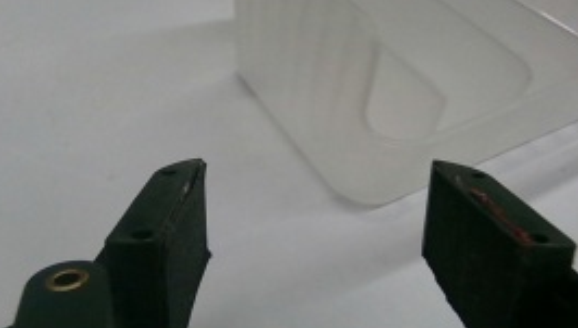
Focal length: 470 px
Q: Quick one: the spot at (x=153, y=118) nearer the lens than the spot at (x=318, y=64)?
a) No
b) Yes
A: a
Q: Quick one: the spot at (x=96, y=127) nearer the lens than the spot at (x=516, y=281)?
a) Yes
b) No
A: b
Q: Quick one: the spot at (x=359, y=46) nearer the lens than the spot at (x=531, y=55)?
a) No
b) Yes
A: b
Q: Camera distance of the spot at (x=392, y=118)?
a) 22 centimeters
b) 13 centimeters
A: a
